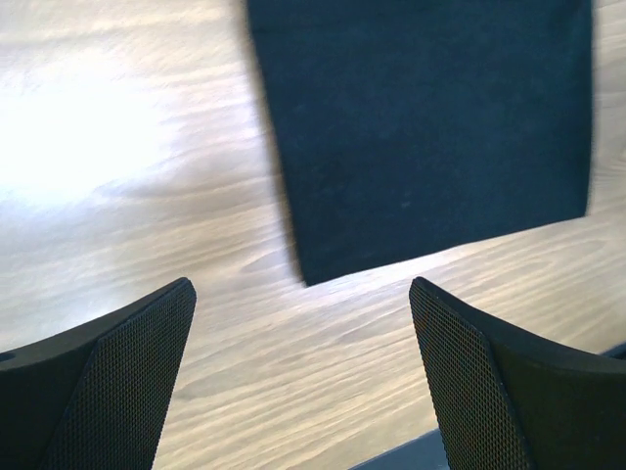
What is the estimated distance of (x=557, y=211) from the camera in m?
0.336

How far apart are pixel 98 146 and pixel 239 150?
0.256 ft

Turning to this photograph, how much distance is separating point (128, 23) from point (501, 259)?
31.7 cm

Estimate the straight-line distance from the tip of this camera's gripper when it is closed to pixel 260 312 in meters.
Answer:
0.119

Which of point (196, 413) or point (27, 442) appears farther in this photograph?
point (196, 413)

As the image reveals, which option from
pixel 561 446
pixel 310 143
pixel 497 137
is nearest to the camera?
pixel 561 446

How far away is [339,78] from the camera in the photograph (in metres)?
0.249

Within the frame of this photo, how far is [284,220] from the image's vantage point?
255mm

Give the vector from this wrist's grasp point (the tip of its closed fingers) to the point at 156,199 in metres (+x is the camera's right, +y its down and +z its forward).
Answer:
(-0.088, -0.041, 0.076)

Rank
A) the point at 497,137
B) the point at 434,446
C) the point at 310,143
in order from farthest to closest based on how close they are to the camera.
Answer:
the point at 434,446
the point at 497,137
the point at 310,143

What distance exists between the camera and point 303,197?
0.831 ft

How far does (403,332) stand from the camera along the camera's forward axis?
0.993 feet

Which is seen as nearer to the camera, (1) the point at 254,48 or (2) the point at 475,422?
(2) the point at 475,422

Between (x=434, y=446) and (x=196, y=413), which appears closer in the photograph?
(x=196, y=413)

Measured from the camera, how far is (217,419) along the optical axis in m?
0.261

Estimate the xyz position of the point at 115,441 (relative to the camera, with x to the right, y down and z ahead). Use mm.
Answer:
(-49, 49, 93)

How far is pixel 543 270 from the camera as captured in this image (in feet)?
1.133

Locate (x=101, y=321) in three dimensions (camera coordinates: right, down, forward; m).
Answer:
(-0.057, 0.021, 0.100)

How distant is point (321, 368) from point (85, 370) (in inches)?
8.60

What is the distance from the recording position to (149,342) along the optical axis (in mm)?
111

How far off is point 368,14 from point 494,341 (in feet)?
0.777

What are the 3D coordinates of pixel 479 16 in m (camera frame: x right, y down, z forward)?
(0.120, -0.164, 0.278)

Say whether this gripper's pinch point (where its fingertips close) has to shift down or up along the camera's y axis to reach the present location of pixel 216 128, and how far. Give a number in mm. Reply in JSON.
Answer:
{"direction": "up", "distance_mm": 84}

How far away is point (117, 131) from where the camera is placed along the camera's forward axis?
0.700 ft

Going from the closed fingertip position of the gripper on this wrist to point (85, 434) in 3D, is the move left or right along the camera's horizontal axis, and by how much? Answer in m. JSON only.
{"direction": "left", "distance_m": 0.043}

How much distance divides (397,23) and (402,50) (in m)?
0.017

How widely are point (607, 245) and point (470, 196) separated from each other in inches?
7.21
